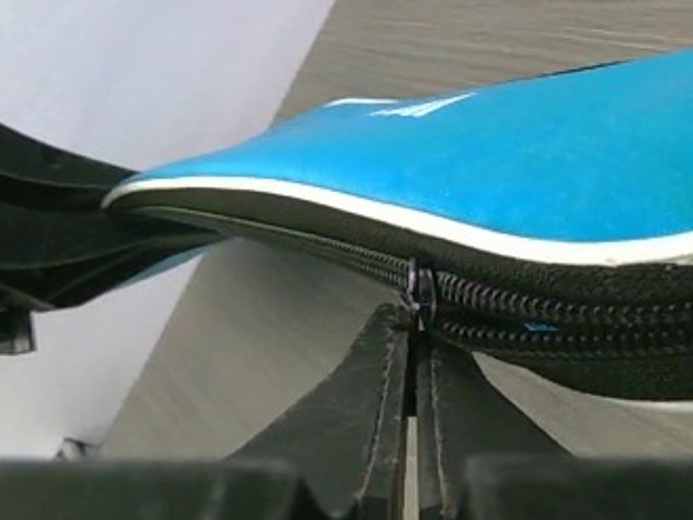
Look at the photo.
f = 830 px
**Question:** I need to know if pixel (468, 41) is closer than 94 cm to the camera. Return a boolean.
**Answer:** true

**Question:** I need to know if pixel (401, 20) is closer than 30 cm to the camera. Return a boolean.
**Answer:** false

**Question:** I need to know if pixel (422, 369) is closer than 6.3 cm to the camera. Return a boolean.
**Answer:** false

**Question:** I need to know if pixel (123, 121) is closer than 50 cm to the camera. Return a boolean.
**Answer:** false

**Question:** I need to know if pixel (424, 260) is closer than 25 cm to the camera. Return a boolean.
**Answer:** true

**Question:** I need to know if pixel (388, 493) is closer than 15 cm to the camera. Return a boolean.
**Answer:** true

